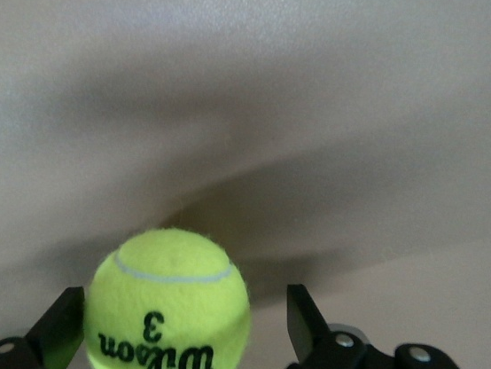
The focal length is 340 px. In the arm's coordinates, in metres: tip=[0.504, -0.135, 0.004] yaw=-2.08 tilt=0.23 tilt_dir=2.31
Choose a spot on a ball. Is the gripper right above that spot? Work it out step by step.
Ball: at (167, 305)
Going straight down, the gripper lands at: (189, 278)
Offset right in the picture ≈ -0.001 m
Offset up in the picture ≈ 0.027 m (measured in the arm's xy plane; from this camera angle, the point appears below the landing spot)
Picture right, in the arm's axes = (cos(yaw), sin(yaw)) = (cos(-2.08), sin(-2.08)) = (-0.487, -0.873)
Picture up, in the arm's axes = (-sin(yaw), cos(yaw)) = (0.873, -0.487)
Move = offset right · picture right + offset up · picture up = -0.001 · (-0.487, -0.873) + 0.027 · (0.873, -0.487) = (0.024, -0.012) m
New position = tip + move = (0.504, -0.135) + (0.024, -0.012) = (0.528, -0.147) m
Distance to move = √(0.024² + (-0.012)²) = 0.027 m
Lined up (within 0.02 m)? 0.027 ≥ 0.02, so no
